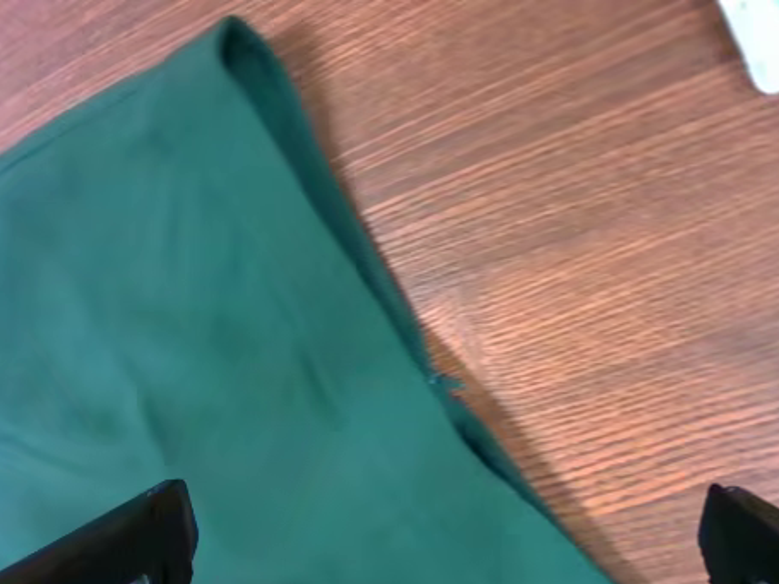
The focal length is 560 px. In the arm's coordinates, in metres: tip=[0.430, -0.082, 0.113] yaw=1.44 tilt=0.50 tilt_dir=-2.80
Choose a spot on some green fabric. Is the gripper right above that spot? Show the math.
Green fabric: at (170, 334)
Going straight down, the gripper lands at: (537, 401)
Error right in the image ≈ -0.172 m
Error up in the image ≈ 0.023 m
Image right, in the arm's axes = (cos(yaw), sin(yaw)) = (cos(1.44), sin(1.44)) = (0.130, 0.991)
Image up, in the arm's axes = (-sin(yaw), cos(yaw)) = (-0.991, 0.130)
Move = error right * image right + error up * image up = -0.172 * (0.130, 0.991) + 0.023 * (-0.991, 0.130) = (-0.045, -0.167) m
New position = tip + move = (0.430, -0.082) + (-0.045, -0.167) = (0.385, -0.249) m
Length of the move = sqrt((-0.045)^2 + (-0.167)^2) = 0.173 m
Lined up (within 0.02 m)? 0.173 >= 0.02, so no
